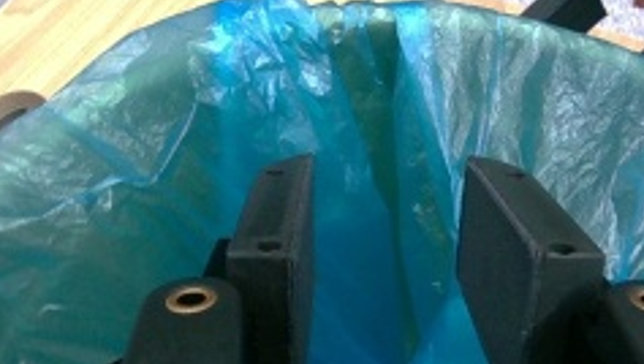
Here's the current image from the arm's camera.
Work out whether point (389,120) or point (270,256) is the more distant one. point (389,120)
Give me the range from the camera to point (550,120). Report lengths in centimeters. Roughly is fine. 15cm
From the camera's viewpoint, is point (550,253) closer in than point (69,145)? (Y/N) Y
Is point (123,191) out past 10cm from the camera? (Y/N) Y
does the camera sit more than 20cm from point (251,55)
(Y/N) N
